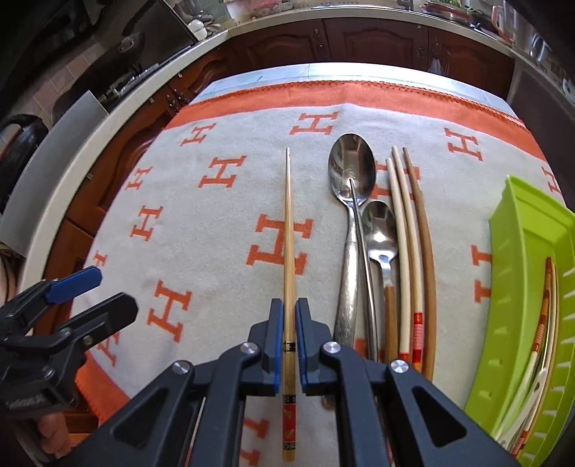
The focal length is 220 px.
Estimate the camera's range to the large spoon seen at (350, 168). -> 15.7 cm
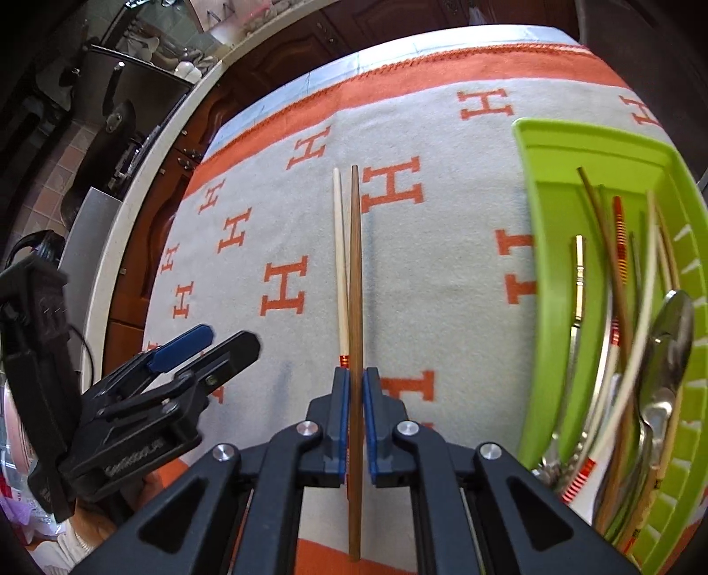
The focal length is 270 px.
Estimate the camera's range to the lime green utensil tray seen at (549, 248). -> 11.5 cm
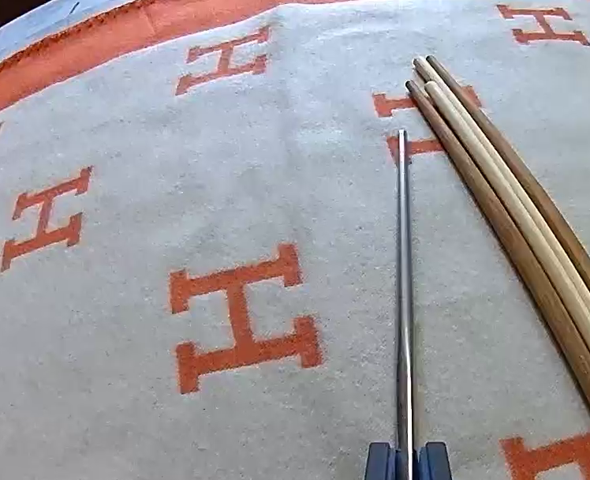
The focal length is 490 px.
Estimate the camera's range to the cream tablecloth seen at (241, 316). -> 15.1 cm
